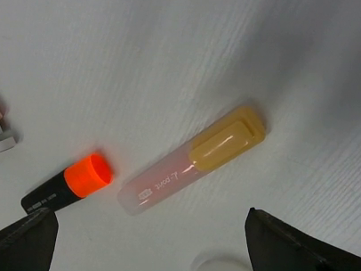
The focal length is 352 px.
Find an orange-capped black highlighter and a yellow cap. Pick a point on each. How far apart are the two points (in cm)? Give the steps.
Orange-capped black highlighter: pixel (65, 185), depth ~ 27.4 cm
Yellow cap: pixel (225, 141), depth ~ 20.3 cm
Difference in the image plane ~ 11.3 cm
Depth difference = 27.4 - 20.3 = 7.1 cm
Straight-line distance = sqrt(difference in the image plane**2 + depth difference**2) = sqrt(11.3**2 + 7.1**2) = 13.3 cm
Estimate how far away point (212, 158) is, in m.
0.210
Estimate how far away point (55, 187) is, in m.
0.281
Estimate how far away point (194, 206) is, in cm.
24.7
